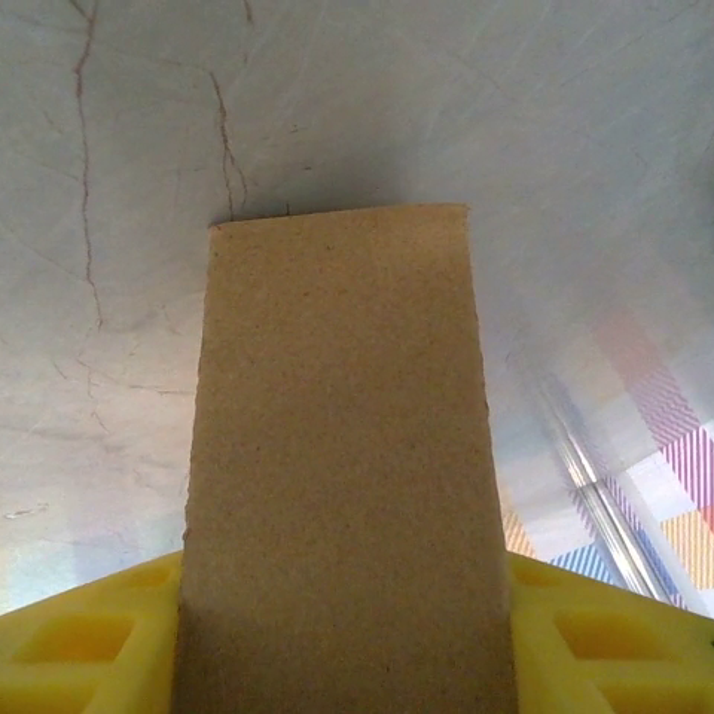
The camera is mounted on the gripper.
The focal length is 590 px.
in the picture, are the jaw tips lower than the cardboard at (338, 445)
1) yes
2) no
1)
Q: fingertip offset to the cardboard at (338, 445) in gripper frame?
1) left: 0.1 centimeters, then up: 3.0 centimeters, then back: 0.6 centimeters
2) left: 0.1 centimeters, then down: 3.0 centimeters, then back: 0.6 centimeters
1)
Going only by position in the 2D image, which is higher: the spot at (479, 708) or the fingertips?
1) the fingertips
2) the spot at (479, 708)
1)
